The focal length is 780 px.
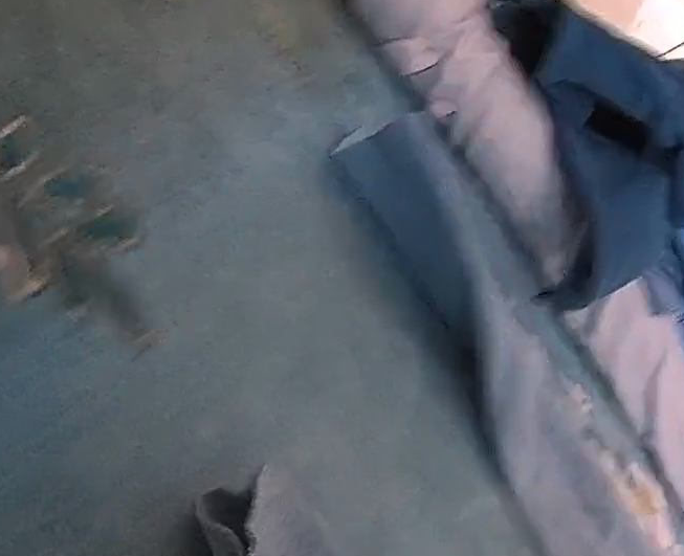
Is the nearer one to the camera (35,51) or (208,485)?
(208,485)

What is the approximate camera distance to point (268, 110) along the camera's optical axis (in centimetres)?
32.4

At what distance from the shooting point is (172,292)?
214mm

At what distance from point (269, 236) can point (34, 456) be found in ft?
0.46

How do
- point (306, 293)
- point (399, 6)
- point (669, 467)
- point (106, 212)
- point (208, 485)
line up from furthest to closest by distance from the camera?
point (669, 467)
point (399, 6)
point (306, 293)
point (106, 212)
point (208, 485)

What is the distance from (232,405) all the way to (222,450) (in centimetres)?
1.6

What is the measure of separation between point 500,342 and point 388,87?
0.696 feet

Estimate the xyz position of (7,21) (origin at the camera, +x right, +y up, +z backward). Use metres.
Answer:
(-0.101, 0.083, -0.218)

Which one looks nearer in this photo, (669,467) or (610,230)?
(610,230)

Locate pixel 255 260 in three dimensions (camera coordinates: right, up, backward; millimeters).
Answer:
(-29, 6, -257)

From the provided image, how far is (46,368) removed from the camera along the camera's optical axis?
6.48 inches

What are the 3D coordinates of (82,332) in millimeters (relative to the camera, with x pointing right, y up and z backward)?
(-62, -12, -179)

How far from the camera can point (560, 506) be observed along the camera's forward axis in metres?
0.37

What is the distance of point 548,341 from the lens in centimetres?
48.2

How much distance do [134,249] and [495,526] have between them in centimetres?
18.7

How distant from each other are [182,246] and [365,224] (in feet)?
0.42

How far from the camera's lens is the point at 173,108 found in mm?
267

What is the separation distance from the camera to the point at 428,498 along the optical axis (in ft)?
0.89

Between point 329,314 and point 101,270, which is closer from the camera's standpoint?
point 101,270

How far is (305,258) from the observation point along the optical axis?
0.29 metres

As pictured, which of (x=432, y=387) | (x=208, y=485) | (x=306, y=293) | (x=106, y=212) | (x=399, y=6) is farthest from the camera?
(x=399, y=6)

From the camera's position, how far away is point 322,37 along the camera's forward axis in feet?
1.41

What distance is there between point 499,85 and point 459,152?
0.05 meters
